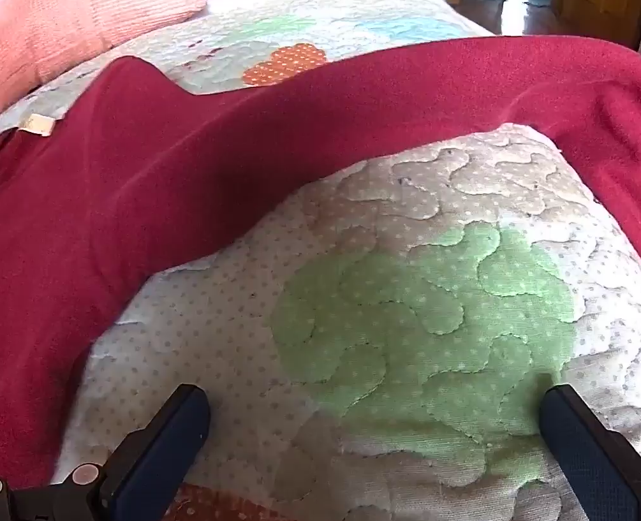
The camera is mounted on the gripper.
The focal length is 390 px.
Depth-wise, of pixel (250, 415) and pixel (73, 62), the nearer is pixel (250, 415).
Pixel (416, 354) sits 11 centimetres from the camera.
Pixel (358, 7) is at a depth of 34 centimetres.
Between pixel (592, 10) and pixel (464, 78), the more distant from the lens is pixel (592, 10).
